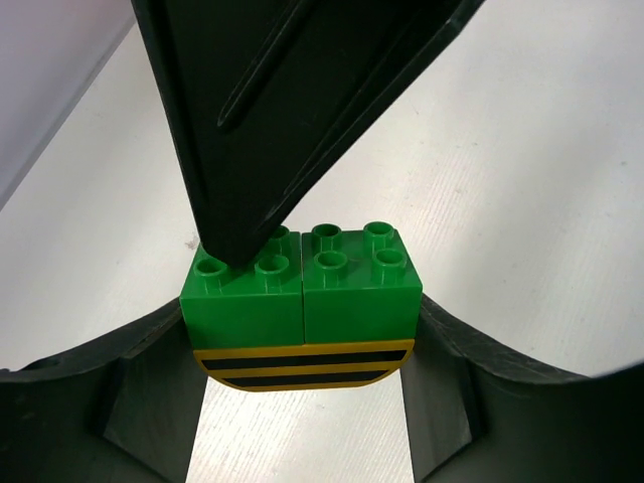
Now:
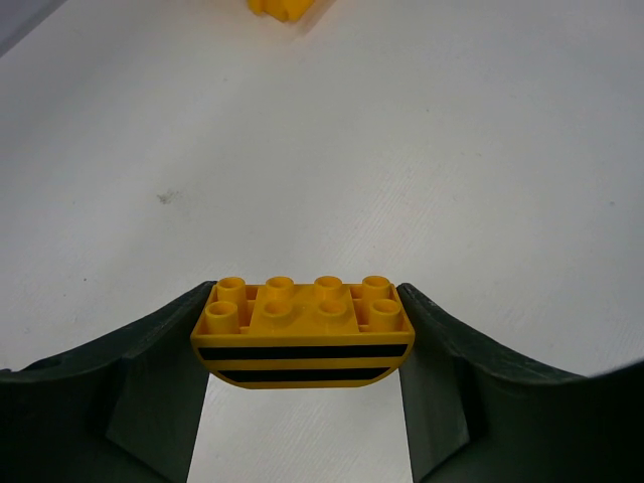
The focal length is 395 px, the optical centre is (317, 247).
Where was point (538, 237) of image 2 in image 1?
[550, 211]
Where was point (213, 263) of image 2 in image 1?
hidden
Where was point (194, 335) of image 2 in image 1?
on the gripper
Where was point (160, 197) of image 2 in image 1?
[188, 244]
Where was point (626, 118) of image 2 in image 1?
[624, 70]
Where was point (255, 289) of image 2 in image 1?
moved
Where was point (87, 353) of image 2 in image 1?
on the gripper
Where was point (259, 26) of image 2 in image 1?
hidden
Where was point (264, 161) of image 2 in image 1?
hidden
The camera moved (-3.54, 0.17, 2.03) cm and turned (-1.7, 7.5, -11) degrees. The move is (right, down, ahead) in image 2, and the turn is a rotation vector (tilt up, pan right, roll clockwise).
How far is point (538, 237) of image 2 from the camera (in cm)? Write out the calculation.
Same point in image 1: (550, 211)
Lens distortion: small
Without the rotation = (550, 211) rotated by (1.7, -7.5, 11) degrees = (489, 240)
Shift in x = 489 - 538 = -49 px
Pixels from centre = 489 - 317 = 172 px
Depth = (focal length × move right - pixels from centre × move ahead) / shift = (395 × (-3.54) - 172 × 2.03) / (-49) = (-1398.3 - 349.16) / (-49) = -1747.46 / (-49) = 35.7 cm
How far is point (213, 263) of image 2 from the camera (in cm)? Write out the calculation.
Same point in image 1: hidden, so can't triangulate
Depth ≈ 35.5 cm
